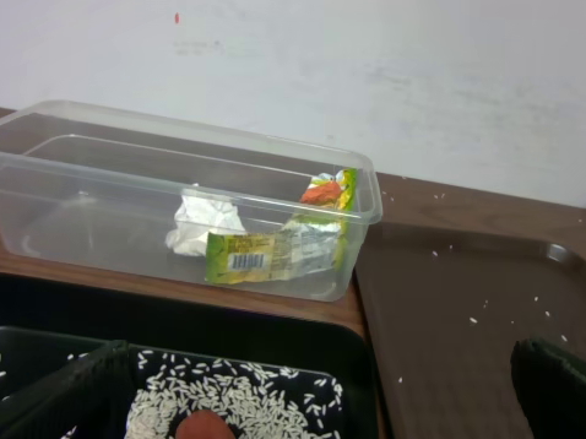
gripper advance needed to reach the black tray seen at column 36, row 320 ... 14.2 cm
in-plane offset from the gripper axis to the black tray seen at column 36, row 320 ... 20.0 cm to the left, 11.0 cm down
